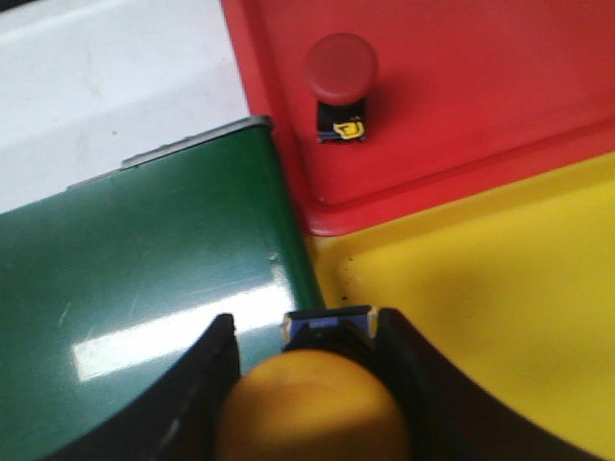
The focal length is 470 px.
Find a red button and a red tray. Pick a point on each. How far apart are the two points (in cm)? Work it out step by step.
Red button: at (340, 61), depth ≈ 24.1 cm
Red tray: at (492, 95), depth ≈ 30.6 cm
Difference in the image plane ≈ 10.2 cm
Depth difference = 30.6 − 24.1 = 6.5 cm
Total distance = √(difference in the image plane² + depth difference²) = √(10.2² + 6.5²) = 12.1 cm
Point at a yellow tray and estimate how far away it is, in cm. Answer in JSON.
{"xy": [501, 273], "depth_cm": 28.9}
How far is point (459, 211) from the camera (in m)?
0.283
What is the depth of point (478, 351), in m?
0.284
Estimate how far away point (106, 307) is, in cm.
24.0
